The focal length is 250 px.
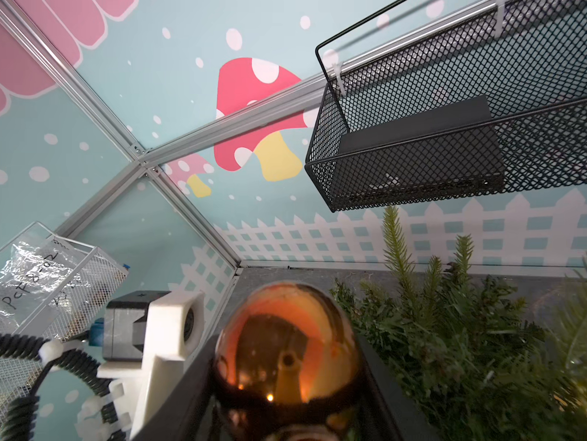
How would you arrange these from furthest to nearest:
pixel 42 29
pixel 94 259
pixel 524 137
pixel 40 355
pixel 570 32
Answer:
pixel 42 29, pixel 94 259, pixel 570 32, pixel 524 137, pixel 40 355

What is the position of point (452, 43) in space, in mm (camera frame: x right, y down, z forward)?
(180, -187, 277)

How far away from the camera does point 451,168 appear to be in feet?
0.72

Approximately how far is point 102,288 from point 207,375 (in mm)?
489

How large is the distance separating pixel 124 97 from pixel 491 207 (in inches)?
29.94

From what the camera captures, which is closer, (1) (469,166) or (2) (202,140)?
(1) (469,166)

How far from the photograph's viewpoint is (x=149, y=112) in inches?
21.27

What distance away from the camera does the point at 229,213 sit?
0.71 metres

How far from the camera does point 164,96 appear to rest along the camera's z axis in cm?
49.7

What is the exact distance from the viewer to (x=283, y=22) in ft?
1.14

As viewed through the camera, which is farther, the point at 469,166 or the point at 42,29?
the point at 42,29

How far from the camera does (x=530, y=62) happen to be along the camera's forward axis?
27.1cm

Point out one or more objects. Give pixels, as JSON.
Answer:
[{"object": "copper bauble", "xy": [286, 335]}]

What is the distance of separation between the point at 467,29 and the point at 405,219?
1.036 feet

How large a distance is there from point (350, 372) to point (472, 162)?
0.700ft

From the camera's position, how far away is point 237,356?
0.07m

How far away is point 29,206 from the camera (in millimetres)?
459

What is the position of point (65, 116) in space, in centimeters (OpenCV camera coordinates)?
(-48.9, -20.8, 51.4)
